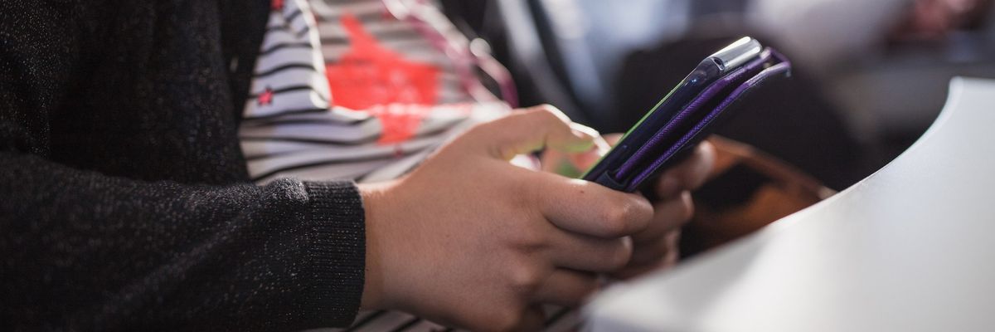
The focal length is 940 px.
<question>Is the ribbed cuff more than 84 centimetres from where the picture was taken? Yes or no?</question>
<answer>No.</answer>
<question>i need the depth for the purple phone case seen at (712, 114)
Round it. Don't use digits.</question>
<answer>Forty-five centimetres.</answer>
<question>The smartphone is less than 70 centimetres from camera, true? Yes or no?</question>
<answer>Yes.</answer>
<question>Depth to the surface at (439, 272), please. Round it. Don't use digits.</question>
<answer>Fifty centimetres.</answer>
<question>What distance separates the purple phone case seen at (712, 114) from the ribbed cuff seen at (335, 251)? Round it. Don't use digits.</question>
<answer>Twenty centimetres.</answer>
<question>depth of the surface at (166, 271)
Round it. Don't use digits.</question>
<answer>Forty-four centimetres.</answer>
